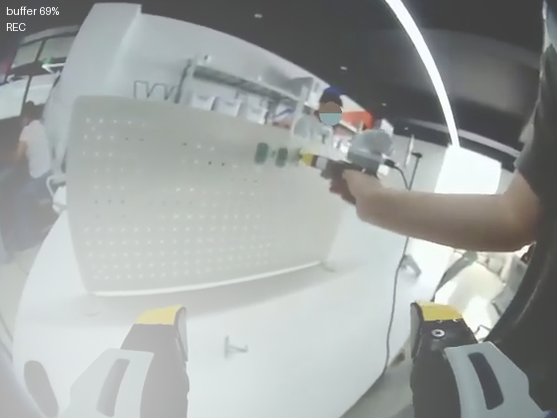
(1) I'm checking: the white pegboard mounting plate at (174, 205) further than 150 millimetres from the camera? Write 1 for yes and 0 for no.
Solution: 1
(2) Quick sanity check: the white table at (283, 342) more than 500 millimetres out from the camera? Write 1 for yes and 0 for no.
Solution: 0
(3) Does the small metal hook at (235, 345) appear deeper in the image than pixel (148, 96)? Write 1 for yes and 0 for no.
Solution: 0
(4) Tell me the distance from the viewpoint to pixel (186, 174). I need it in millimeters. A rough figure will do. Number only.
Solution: 338
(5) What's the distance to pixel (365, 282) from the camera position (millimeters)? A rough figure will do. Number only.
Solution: 622
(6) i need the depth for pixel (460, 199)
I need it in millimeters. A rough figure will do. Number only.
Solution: 210
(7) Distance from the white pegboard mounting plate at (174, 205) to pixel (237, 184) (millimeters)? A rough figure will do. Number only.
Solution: 130
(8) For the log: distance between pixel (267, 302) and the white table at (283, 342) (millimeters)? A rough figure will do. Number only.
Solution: 120
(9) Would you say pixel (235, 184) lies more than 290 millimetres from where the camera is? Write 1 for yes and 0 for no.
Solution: 1
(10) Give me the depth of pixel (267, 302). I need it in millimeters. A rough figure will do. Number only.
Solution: 453
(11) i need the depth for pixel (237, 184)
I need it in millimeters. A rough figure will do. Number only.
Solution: 406
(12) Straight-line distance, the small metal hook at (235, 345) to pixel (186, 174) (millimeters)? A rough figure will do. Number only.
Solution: 315
